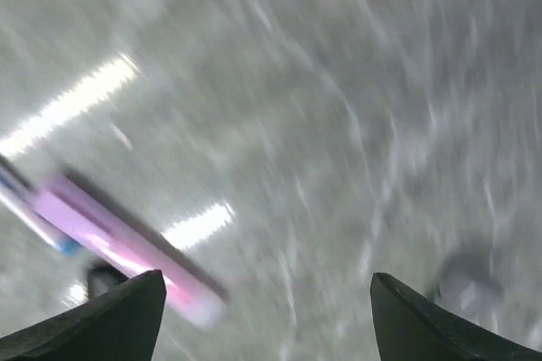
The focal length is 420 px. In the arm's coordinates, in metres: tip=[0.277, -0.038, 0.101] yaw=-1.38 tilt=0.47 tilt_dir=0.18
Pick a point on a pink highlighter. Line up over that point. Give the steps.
Pink highlighter: at (60, 202)
Spot straight below the gripper: (271, 199)
Gap right in the picture ≈ -0.108 m
Gap up in the picture ≈ 0.004 m
Picture right, in the arm's axes = (cos(yaw), sin(yaw)) = (cos(-1.38), sin(-1.38)) = (0.190, -0.982)
Picture up, in the arm's axes = (-sin(yaw), cos(yaw)) = (0.982, 0.190)
Move = gap right × picture right + gap up × picture up = -0.108 × (0.190, -0.982) + 0.004 × (0.982, 0.190) = (-0.017, 0.107) m
Goal = tip + move = (0.277, -0.038) + (-0.017, 0.107) = (0.260, 0.069) m
Length of the move = √((-0.017)² + 0.107²) = 0.108 m
Lined up before the move (within 0.02 m)? 0.108 ≥ 0.02, so no
